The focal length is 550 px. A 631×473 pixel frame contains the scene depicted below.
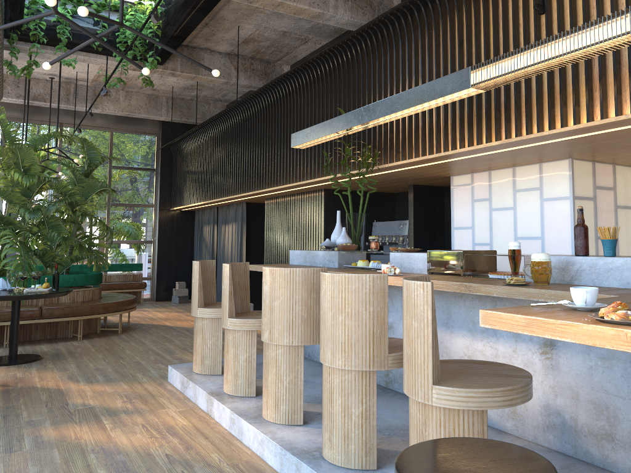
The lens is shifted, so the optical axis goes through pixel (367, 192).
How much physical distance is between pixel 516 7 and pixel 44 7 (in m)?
6.97

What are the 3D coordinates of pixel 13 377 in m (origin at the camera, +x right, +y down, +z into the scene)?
(-3.37, 1.76, 5.21)

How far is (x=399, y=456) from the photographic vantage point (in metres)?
1.48

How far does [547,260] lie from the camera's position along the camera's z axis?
9.48 feet

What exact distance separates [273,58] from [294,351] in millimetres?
6928

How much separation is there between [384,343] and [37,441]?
2.50 meters

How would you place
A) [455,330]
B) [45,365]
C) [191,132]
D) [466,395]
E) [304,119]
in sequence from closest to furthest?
[466,395] → [455,330] → [45,365] → [304,119] → [191,132]

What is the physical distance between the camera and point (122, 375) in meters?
5.30

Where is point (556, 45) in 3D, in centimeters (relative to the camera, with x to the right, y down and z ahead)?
(107, -84, 312)

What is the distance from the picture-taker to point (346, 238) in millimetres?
5177

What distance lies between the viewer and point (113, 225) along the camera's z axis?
11.9 m

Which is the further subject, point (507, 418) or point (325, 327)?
point (507, 418)

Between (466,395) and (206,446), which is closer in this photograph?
(466,395)

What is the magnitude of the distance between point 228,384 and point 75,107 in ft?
26.1

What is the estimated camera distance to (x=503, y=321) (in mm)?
1750

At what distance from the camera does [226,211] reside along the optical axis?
10.8 m

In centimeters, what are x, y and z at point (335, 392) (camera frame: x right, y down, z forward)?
(-16, 103, 282)

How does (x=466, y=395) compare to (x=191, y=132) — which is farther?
(x=191, y=132)

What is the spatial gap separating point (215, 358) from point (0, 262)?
15.1ft

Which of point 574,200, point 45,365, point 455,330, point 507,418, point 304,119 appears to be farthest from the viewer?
point 304,119

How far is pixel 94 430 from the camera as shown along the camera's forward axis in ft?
12.2

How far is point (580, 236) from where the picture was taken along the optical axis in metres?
2.99

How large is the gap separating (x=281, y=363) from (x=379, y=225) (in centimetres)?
433
